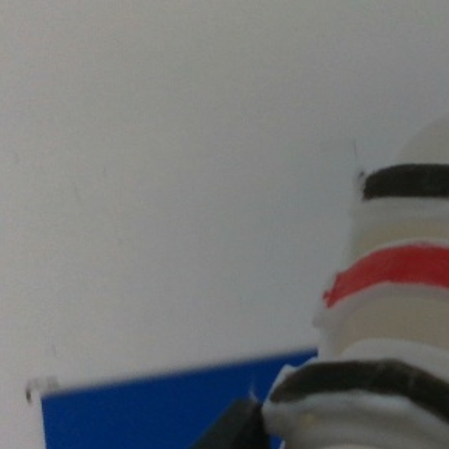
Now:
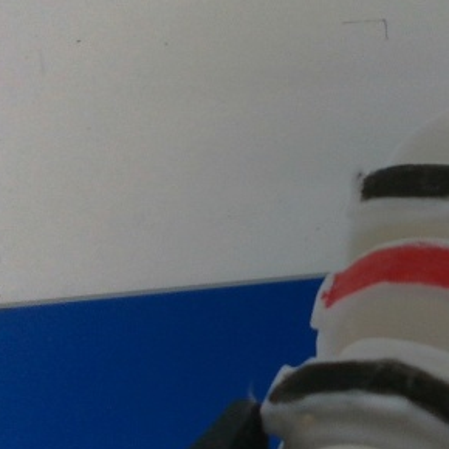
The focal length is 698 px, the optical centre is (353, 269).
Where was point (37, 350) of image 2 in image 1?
[96, 426]
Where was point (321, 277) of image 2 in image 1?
[320, 350]
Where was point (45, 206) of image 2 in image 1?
[91, 307]
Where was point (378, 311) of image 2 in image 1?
moved
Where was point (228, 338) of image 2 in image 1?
hidden
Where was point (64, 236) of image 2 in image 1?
[108, 330]
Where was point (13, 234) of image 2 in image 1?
[66, 332]
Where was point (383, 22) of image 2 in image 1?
[354, 137]
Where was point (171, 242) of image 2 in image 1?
[197, 329]
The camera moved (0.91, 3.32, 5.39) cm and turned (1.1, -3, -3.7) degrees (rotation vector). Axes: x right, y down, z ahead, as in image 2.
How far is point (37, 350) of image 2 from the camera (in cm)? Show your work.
Match in image 1: (96, 426)
Lens distortion: small
Without the rotation = (96, 426) rotated by (-1.1, 3, 3.7) degrees = (126, 422)
Parallax in x = 126 - 37 = 89 px
Pixels from centre = 126 - 353 = -227 px
Depth = (focal length · move right - pixels from centre · move ahead) / parallax = (698 · 0.91 - (-227) · 5.39) / 89 = (635.18 - (-1223.53)) / 89 = 1858.71 / 89 = 20.9 cm
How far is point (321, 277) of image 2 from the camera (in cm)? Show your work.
Match in image 1: (320, 350)
Lens distortion: small
Without the rotation = (320, 350) rotated by (-1.1, 3, 3.7) degrees = (351, 362)
Parallax in y = 362 - 277 = 85 px
Pixels from centre = 362 - 269 = 93 px
Depth = (focal length · move down - pixels from centre · move ahead) / parallax = (698 · 3.32 - 93 · 5.39) / 85 = (2317.36 - 501.27) / 85 = 1816.09 / 85 = 21.4 cm
